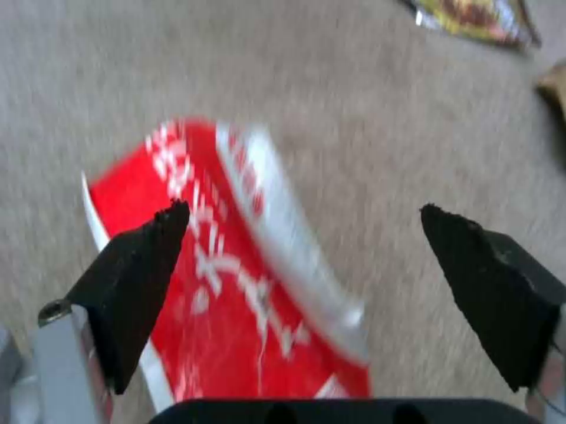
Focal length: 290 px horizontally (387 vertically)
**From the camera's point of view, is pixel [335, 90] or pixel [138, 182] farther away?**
pixel [335, 90]

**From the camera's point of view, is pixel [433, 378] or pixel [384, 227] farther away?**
pixel [384, 227]

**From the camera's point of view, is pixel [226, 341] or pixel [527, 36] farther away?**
pixel [527, 36]

